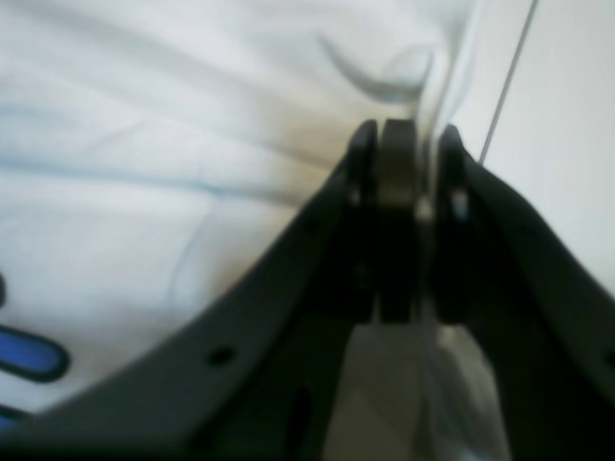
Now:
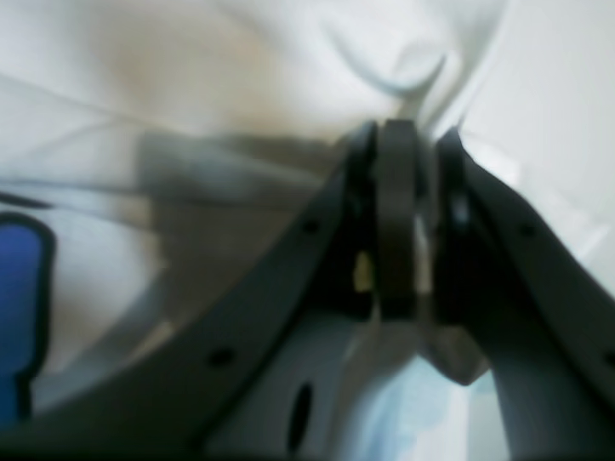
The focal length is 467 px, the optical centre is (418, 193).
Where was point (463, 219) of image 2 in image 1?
on the gripper
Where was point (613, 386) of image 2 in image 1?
on the gripper
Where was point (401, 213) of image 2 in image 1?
moved
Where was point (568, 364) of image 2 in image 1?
on the gripper
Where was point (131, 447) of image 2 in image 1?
on the gripper
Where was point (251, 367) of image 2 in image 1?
on the gripper
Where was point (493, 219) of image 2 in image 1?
on the gripper
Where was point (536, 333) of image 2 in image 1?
on the gripper
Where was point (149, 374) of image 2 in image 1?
on the gripper
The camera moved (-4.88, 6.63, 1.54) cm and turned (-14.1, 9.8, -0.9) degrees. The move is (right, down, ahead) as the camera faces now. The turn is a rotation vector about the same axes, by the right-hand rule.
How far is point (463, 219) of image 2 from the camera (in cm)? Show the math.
Same point in image 1: it moves with the camera, so can't triangulate
Estimated depth ≈ 9.2 cm
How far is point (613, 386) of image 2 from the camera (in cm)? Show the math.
Same point in image 1: it moves with the camera, so can't triangulate
Estimated depth ≈ 5.4 cm
